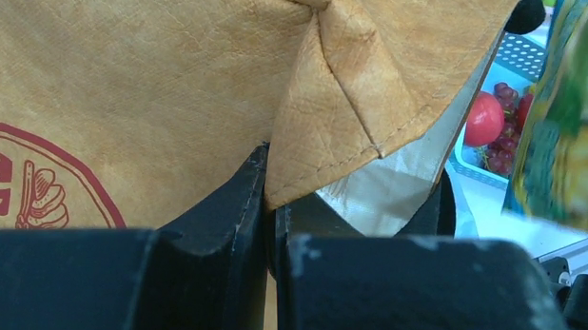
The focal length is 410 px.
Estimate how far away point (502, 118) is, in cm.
56.4
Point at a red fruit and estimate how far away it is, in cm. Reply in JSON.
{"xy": [485, 116], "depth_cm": 54.6}
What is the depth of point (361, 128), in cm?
10.7
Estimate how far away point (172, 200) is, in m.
0.18
